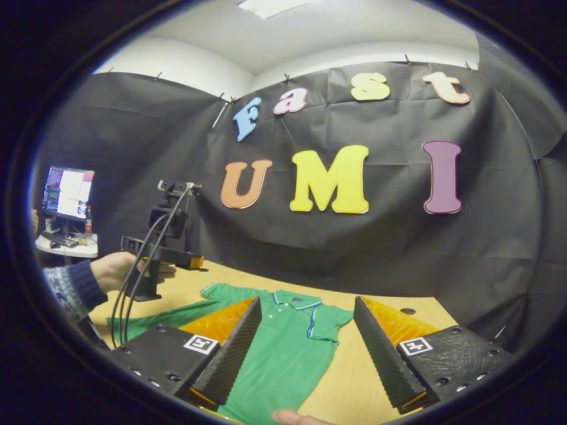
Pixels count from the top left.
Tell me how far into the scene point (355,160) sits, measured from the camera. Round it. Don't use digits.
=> twenty-eight inches
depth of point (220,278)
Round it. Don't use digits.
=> thirty inches
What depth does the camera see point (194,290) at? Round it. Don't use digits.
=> twenty-three inches
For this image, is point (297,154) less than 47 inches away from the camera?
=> yes
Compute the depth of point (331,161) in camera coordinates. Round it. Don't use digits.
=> thirty inches
